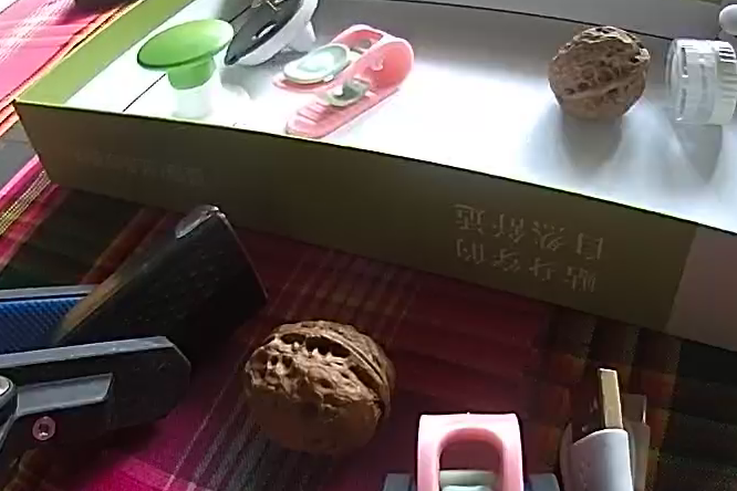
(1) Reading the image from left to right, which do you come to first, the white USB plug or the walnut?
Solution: the walnut
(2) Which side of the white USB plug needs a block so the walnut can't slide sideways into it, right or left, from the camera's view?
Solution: left
